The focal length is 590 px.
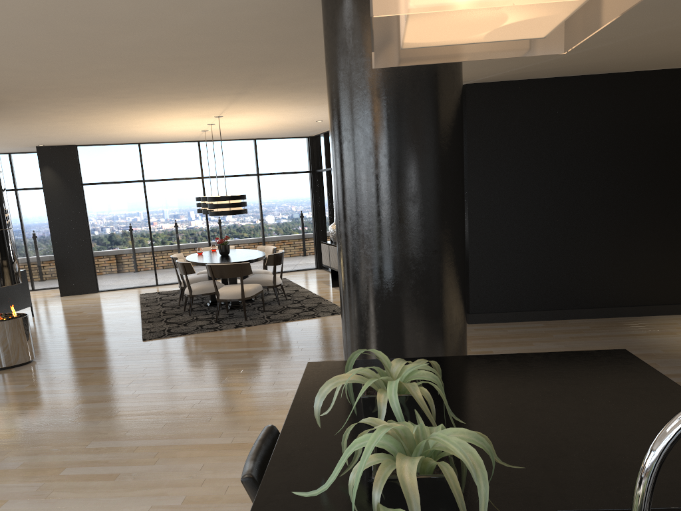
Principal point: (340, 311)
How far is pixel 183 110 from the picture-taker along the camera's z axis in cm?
718

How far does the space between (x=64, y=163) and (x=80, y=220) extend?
1045 mm

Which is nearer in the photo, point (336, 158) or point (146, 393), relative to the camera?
point (336, 158)

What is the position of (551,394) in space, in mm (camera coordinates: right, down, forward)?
(634, 248, 1764)

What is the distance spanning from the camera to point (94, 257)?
1120cm

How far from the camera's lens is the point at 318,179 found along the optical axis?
1208 centimetres

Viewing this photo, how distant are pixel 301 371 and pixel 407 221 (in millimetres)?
2862

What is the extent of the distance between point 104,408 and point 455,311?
126 inches

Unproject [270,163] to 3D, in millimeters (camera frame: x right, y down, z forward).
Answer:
(-1422, -3006, 11896)

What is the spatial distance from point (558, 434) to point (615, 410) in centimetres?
24

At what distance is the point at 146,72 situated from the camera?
16.1ft

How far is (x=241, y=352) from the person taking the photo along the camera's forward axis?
253 inches

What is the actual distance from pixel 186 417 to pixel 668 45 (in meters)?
5.19

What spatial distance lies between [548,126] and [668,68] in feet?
4.44

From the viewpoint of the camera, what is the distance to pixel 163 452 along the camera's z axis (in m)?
4.05

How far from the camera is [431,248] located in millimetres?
3167

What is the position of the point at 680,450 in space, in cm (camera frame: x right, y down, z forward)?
(79, 32, 137)

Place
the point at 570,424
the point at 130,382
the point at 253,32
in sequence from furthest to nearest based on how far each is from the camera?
the point at 130,382 > the point at 253,32 > the point at 570,424

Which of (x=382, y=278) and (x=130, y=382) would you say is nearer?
(x=382, y=278)

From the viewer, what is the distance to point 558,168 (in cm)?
662

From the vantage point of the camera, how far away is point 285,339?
6.90 meters

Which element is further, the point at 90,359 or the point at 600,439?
the point at 90,359

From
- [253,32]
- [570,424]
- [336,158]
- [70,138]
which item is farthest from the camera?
[70,138]
